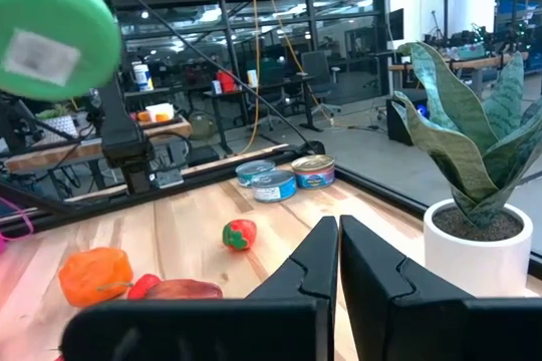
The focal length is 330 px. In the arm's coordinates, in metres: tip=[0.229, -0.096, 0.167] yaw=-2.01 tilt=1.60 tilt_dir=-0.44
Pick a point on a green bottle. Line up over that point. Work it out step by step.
Green bottle: at (56, 46)
Going straight down, the gripper lands: below the image
Error right in the image ≈ -0.124 m
Error up in the image ≈ 0.072 m
Image right, in the arm's axes = (cos(yaw), sin(yaw)) = (cos(-2.01), sin(-2.01)) = (-0.425, -0.905)
Image up, in the arm's axes = (-sin(yaw), cos(yaw)) = (0.905, -0.425)
Move = error right × image right + error up × image up = -0.124 × (-0.425, -0.905) + 0.072 × (0.905, -0.425) = (0.118, 0.082) m
Target = tip + move = (0.229, -0.096) + (0.118, 0.082) = (0.347, -0.014) m
Length of the move = √(0.118² + 0.082²) = 0.144 m
Lined up before moving (within 0.02 m)? 0.144 ≥ 0.02, so no
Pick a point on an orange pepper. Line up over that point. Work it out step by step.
Orange pepper: at (94, 273)
Going straight down, the gripper lands: below the image
Error right in the image ≈ -0.284 m
Error up in the image ≈ 0.214 m
Image right, in the arm's axes = (cos(yaw), sin(yaw)) = (cos(-2.01), sin(-2.01)) = (-0.425, -0.905)
Image up, in the arm's axes = (-sin(yaw), cos(yaw)) = (0.905, -0.425)
Move = error right × image right + error up × image up = -0.284 × (-0.425, -0.905) + 0.214 × (0.905, -0.425) = (0.314, 0.166) m
Target = tip + move = (0.229, -0.096) + (0.314, 0.166) = (0.543, 0.070) m
Length of the move = √(0.314² + 0.166²) = 0.355 m
Lined up before moving (within 0.02 m)? 0.355 ≥ 0.02, so no
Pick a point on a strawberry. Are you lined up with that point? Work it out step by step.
Strawberry: at (239, 233)
Going straight down, the gripper lands: below the image
Error right in the image ≈ -0.138 m
Error up in the image ≈ 0.300 m
Image right, in the arm's axes = (cos(yaw), sin(yaw)) = (cos(-2.01), sin(-2.01)) = (-0.425, -0.905)
Image up, in the arm's axes = (-sin(yaw), cos(yaw)) = (0.905, -0.425)
Move = error right × image right + error up × image up = -0.138 × (-0.425, -0.905) + 0.300 × (0.905, -0.425) = (0.330, -0.003) m
Target = tip + move = (0.229, -0.096) + (0.330, -0.003) = (0.559, -0.099) m
Length of the move = √(0.330² + (-0.003)²) = 0.330 m
Lined up (within 0.02 m)? 0.330 ≥ 0.02, so no
